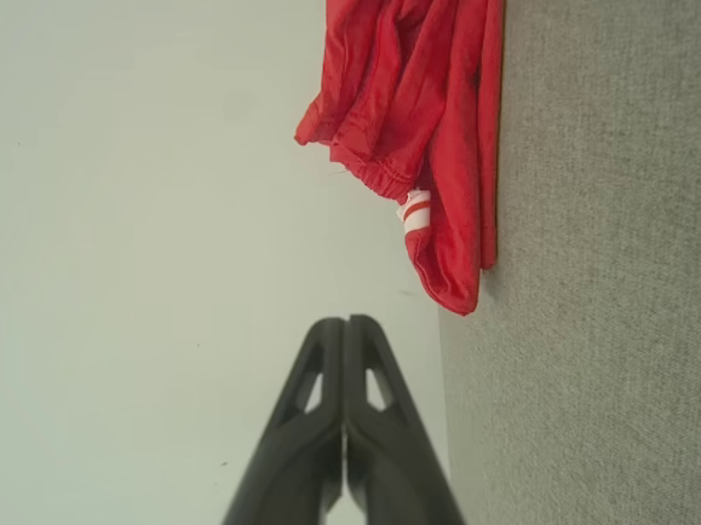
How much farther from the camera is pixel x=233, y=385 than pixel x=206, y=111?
4.4 in
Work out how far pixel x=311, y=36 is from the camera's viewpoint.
20.2 in
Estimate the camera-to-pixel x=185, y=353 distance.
24.2 in
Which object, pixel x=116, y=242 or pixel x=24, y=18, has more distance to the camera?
pixel x=116, y=242
